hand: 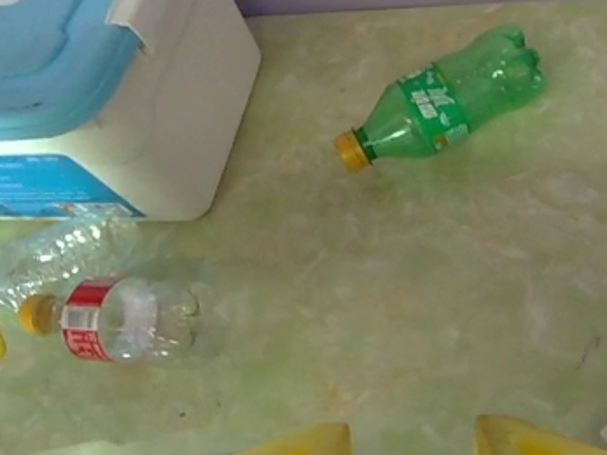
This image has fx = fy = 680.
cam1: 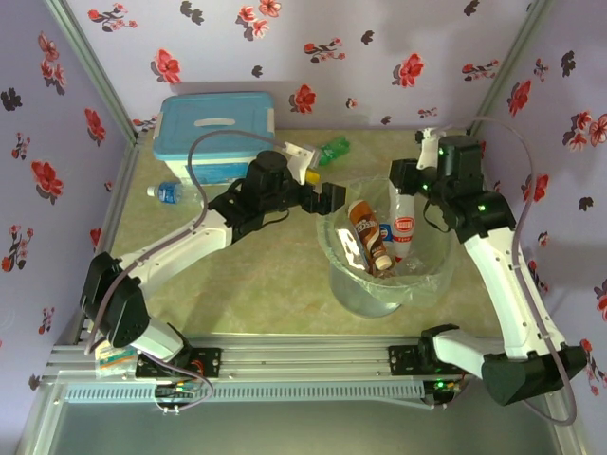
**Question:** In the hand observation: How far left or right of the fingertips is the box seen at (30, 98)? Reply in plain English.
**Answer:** Laterally, the box seen at (30, 98) lies away from the gripper tips by 22.5 cm left.

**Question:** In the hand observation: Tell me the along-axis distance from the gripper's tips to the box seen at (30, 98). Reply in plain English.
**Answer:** The approach depth from the fingertips to the box seen at (30, 98) is about 32.4 cm.

